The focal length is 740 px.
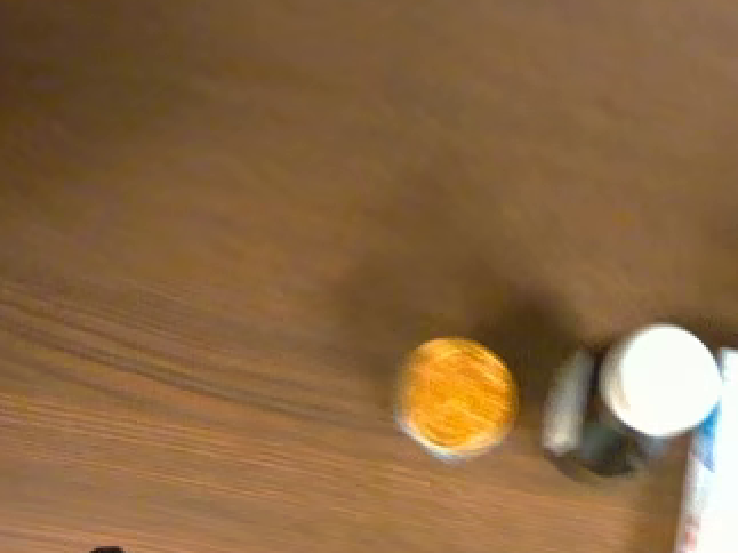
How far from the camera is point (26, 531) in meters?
0.309

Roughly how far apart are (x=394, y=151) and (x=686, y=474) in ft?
0.644

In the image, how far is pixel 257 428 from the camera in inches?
12.43

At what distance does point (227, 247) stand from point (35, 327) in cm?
8.3

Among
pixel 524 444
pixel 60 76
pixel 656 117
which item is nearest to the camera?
pixel 524 444

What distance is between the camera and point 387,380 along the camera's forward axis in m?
0.319

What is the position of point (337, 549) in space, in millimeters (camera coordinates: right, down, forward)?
(-12, 109, 298)

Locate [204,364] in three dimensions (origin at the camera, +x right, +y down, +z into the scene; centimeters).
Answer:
(-6.7, 3.7, 32.6)

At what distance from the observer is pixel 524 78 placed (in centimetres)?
36.2

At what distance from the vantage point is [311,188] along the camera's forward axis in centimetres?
34.9

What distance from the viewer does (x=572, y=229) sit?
1.100 feet

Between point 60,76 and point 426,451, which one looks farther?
point 60,76

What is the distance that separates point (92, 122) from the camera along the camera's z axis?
0.366 m

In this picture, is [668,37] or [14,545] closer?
[14,545]

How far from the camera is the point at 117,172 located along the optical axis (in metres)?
0.357

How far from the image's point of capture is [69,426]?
32.1 cm

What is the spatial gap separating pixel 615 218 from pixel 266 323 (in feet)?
0.541

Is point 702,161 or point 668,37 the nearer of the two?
point 702,161

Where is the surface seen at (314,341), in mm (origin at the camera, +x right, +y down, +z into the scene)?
(-22, 28, 326)

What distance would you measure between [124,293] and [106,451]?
0.217 ft

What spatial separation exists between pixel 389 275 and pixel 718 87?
0.192 m

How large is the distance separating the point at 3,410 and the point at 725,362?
0.963 ft

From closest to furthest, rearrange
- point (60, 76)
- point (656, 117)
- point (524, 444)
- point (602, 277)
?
1. point (524, 444)
2. point (602, 277)
3. point (656, 117)
4. point (60, 76)
